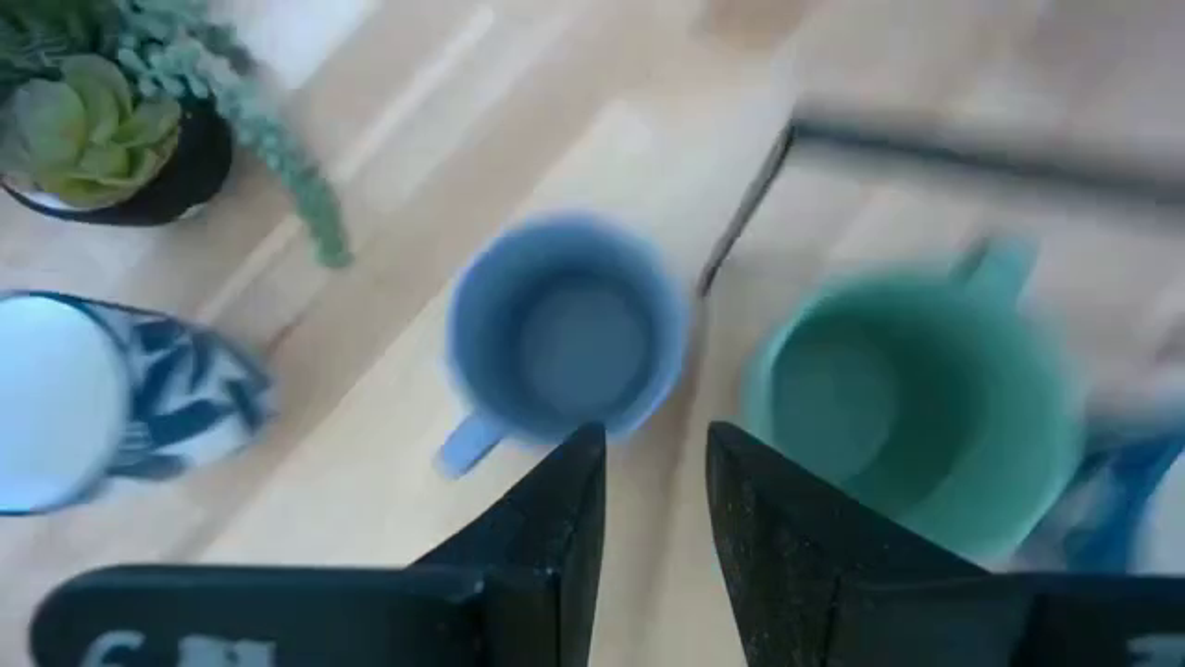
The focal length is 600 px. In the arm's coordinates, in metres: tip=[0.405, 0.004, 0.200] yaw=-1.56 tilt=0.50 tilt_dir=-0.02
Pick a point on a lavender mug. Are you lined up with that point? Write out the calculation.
Lavender mug: pixel (563, 343)
Spot straight below the gripper: (612, 436)
Gap right in the picture ≈ -0.026 m
Gap up in the picture ≈ 0.049 m
Picture right, in the arm's axes = (cos(yaw), sin(yaw)) = (cos(-1.56), sin(-1.56)) = (0.011, -1.000)
Picture up, in the arm's axes = (-sin(yaw), cos(yaw)) = (1.000, 0.011)
Move = gap right × picture right + gap up × picture up = -0.026 × (0.011, -1.000) + 0.049 × (1.000, 0.011) = (0.049, 0.027) m
Goal = tip + move = (0.405, 0.004) + (0.049, 0.027) = (0.454, 0.031) m
Distance to move = √(0.049² + 0.027²) = 0.056 m
Lined up (within 0.02 m)? 0.056 ≥ 0.02, so no
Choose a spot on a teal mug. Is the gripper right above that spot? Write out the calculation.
Teal mug: pixel (910, 417)
Spot straight below the gripper: (612, 436)
Gap right in the picture ≈ 0.131 m
Gap up in the picture ≈ 0.008 m
Picture right, in the arm's axes = (cos(yaw), sin(yaw)) = (cos(-1.56), sin(-1.56)) = (0.011, -1.000)
Picture up, in the arm's axes = (-sin(yaw), cos(yaw)) = (1.000, 0.011)
Move = gap right × picture right + gap up × picture up = 0.131 × (0.011, -1.000) + 0.008 × (1.000, 0.011) = (0.009, -0.131) m
Goal = tip + move = (0.405, 0.004) + (0.009, -0.131) = (0.414, -0.127) m
Distance to move = √(0.009² + (-0.131)²) = 0.131 m
Lined up (within 0.02 m)? 0.131 ≥ 0.02, so no
